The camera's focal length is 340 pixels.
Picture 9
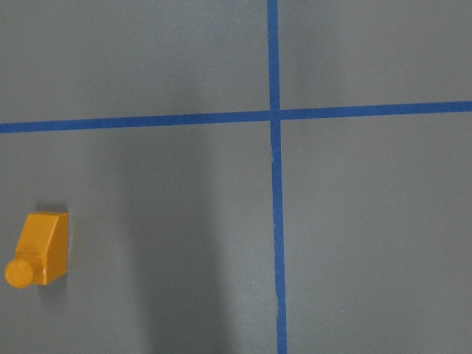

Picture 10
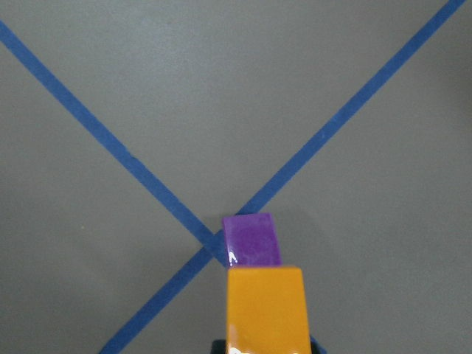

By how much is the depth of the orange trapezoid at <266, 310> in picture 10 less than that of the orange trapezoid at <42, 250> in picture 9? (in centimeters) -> 18.1 cm
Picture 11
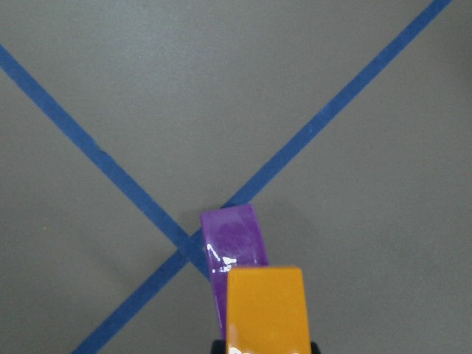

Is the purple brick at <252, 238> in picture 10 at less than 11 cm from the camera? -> no
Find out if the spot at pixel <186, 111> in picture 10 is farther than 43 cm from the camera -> no
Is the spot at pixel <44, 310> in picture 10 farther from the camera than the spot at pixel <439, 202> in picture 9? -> no
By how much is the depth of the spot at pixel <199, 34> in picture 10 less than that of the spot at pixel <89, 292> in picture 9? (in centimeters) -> 10.8 cm
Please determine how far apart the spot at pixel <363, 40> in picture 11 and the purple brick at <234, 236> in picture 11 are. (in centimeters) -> 16.8 cm
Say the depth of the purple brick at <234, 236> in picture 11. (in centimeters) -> 18.3 cm
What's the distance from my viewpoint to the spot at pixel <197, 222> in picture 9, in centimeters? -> 34.7 cm
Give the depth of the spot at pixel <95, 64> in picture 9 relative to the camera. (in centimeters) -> 34.1 cm
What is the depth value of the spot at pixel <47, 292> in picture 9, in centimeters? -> 35.9 cm
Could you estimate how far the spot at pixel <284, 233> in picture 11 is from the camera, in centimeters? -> 21.1 cm
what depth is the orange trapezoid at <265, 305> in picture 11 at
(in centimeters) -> 13.9 cm
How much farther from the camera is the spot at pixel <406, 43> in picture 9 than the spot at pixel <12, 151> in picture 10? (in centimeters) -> 10.4 cm
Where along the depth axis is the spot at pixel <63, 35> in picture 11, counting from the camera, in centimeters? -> 22.0 cm
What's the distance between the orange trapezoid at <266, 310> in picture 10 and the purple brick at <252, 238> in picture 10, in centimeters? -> 6.5 cm
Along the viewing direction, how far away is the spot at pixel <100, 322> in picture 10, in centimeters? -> 21.0 cm
